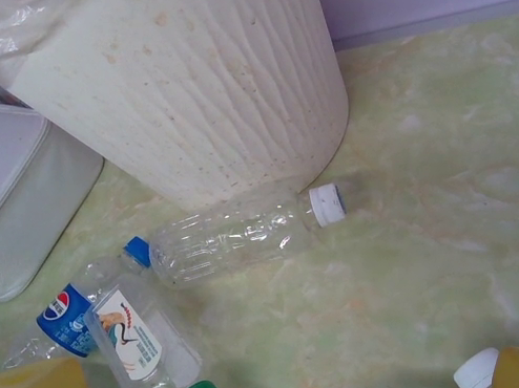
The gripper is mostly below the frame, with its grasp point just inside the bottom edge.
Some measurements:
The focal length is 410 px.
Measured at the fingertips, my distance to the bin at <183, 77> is 0.20 metres.
